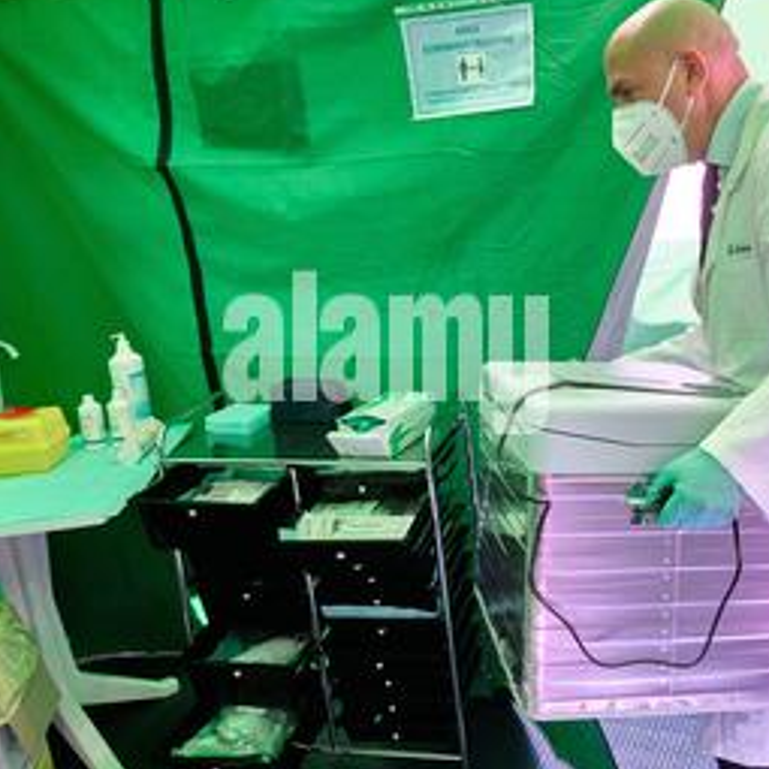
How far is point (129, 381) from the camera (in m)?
2.012
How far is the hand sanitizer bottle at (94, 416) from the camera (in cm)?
204.7
